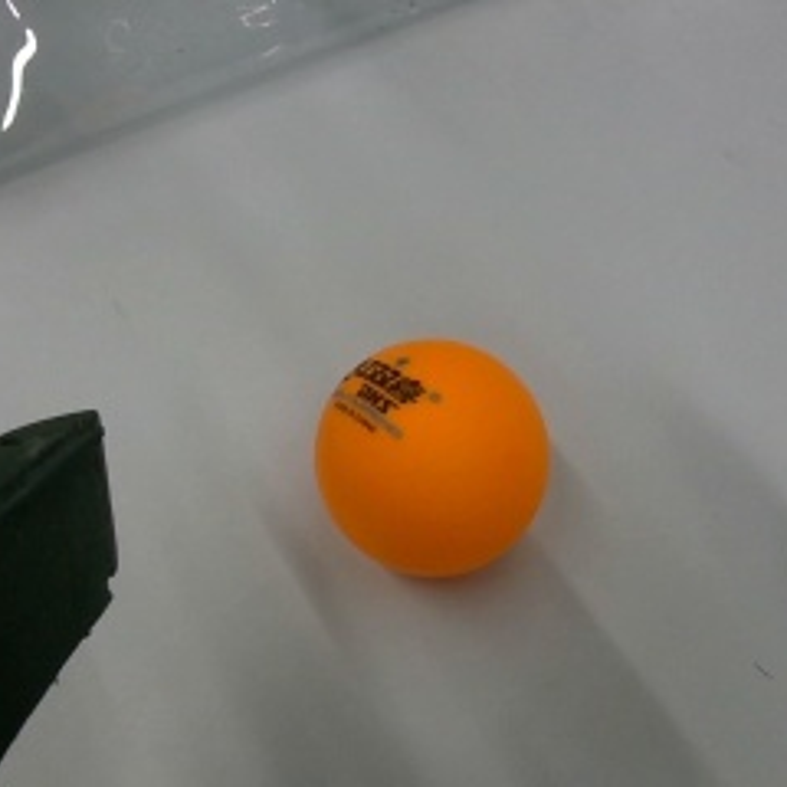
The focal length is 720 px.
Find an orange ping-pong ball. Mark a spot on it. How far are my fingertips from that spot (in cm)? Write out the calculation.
Where the fingertips would meet: pixel (451, 434), depth ≈ 11.2 cm
Orange ping-pong ball: pixel (434, 454), depth ≈ 10.3 cm
Ahead = object depth - fingertip depth = 10.3 - 11.2 = -0.9 cm
Right of the fingertips ≈ -0.3 cm
Down from the fingertips ≈ 0.2 cm
Distance = √(ahead² + right² + down²) = √((-0.9)² + (-0.3)² + 0.2²) = 1.0 cm
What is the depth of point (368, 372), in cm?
11.4
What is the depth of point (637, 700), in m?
0.12
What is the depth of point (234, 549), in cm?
13.3
